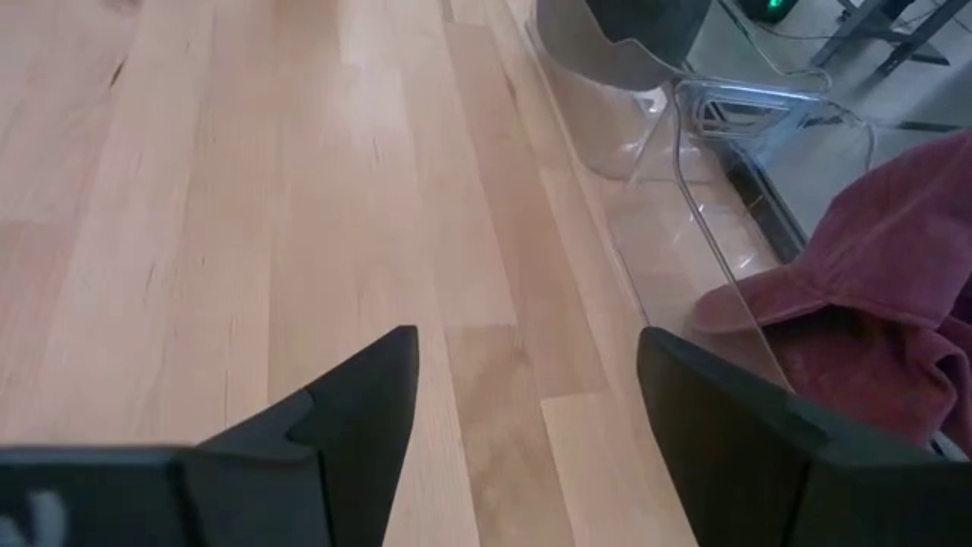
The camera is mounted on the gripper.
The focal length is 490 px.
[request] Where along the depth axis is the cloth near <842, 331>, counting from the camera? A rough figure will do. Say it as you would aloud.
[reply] Twenty-one centimetres
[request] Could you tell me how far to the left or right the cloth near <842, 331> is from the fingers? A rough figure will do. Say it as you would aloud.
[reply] Right fourteen centimetres
